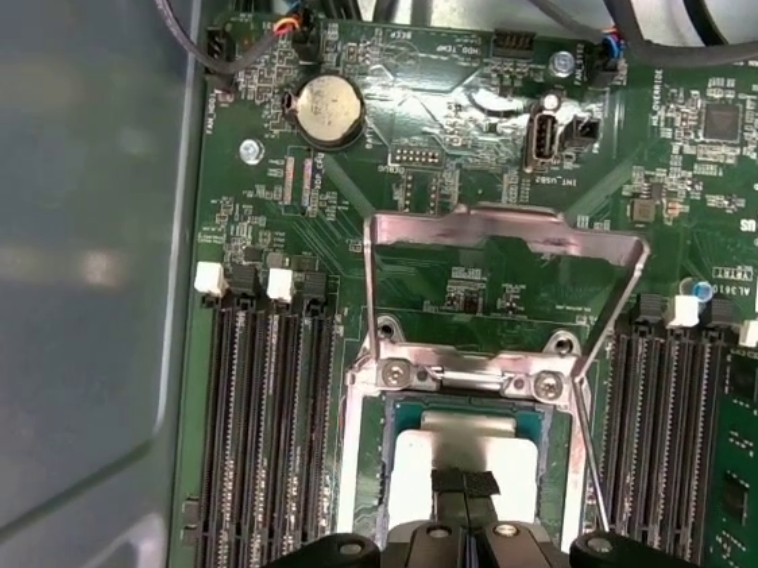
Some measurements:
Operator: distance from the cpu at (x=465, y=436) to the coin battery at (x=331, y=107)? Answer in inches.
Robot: About 4.2 in, straight-line.
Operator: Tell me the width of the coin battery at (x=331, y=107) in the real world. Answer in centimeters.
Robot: 2.1 cm wide.
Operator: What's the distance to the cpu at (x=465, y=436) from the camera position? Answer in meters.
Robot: The depth is 0.160 m.
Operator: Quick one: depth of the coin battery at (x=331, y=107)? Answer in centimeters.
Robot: 16.1 cm, roughly.
